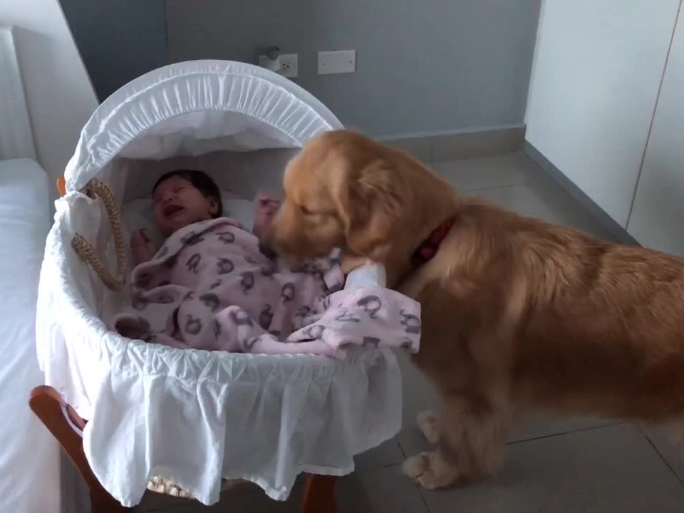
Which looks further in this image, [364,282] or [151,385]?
[364,282]

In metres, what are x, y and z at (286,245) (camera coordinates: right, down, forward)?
(-0.12, -0.02, 1.51)

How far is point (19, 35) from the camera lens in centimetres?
205

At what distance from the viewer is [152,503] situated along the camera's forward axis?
1689 millimetres

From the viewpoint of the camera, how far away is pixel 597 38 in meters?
2.59

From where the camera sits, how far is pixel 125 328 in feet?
4.67

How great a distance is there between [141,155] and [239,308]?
25.1 inches

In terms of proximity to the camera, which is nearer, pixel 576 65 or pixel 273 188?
pixel 273 188

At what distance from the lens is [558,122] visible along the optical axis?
291 centimetres

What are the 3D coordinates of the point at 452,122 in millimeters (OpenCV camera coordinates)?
(473, -574, 3141)

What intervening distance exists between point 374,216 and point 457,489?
790mm

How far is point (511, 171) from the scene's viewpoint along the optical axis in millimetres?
3119

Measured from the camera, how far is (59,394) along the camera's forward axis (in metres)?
1.21

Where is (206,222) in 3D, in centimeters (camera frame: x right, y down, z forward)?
(-34, -8, 182)

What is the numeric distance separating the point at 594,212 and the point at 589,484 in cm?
122

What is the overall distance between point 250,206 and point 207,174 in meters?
0.15

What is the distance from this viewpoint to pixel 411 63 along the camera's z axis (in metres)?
2.94

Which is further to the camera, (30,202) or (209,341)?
(30,202)

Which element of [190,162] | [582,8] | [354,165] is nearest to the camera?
[354,165]

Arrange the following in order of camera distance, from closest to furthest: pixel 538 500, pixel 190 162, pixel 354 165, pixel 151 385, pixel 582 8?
pixel 151 385 → pixel 354 165 → pixel 538 500 → pixel 190 162 → pixel 582 8

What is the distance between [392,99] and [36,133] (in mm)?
1418

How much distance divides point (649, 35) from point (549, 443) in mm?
1323

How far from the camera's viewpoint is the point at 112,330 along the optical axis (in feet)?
4.24
